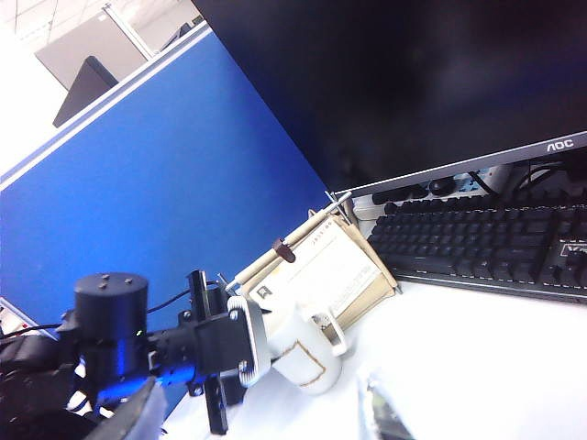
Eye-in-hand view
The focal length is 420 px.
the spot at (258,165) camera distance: 33 inches
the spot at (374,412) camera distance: 4 inches
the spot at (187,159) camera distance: 29 inches
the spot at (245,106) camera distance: 32 inches
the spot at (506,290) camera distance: 18 inches
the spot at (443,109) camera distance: 18 inches
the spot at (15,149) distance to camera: 98 inches
